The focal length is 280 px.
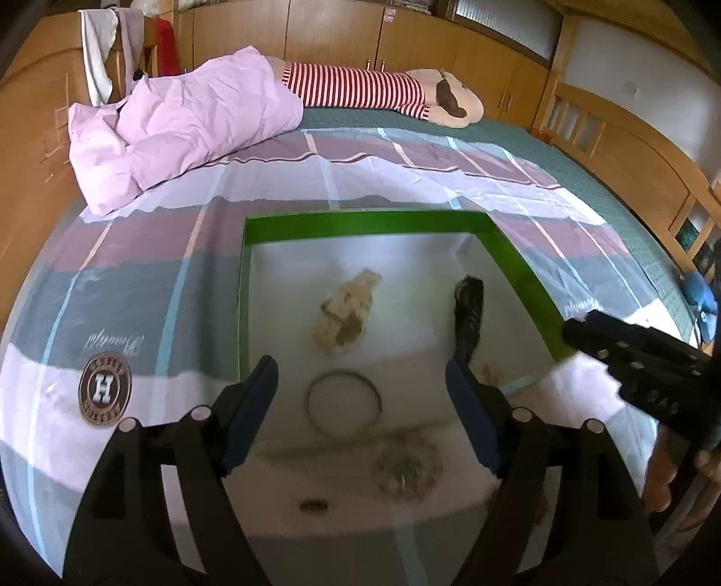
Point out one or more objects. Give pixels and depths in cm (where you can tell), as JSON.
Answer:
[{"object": "bangle", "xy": [344, 402]}, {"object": "green-rimmed tray", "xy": [360, 222], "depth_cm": 28.1}]

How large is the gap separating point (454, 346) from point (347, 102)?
897 mm

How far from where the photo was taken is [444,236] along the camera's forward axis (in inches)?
12.73

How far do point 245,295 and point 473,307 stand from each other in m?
0.207

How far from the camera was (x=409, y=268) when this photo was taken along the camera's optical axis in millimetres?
325

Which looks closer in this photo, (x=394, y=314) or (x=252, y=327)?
(x=252, y=327)

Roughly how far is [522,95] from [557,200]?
42.55 inches

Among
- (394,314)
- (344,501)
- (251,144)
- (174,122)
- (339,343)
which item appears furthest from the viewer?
(251,144)

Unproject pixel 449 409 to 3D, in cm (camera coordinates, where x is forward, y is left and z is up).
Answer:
(21.8, -7.9, -11.0)

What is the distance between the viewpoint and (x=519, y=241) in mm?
401

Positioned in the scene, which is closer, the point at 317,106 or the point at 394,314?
the point at 394,314

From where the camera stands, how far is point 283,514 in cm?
14.6

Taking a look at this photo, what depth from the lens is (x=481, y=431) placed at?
0.074 m

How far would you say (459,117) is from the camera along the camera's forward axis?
82.4 centimetres

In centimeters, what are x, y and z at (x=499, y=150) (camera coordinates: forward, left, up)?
(70.6, -43.1, 41.9)

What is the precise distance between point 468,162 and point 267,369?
68.3 cm

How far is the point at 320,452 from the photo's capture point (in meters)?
0.184

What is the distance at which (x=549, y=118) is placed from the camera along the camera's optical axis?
1153 mm
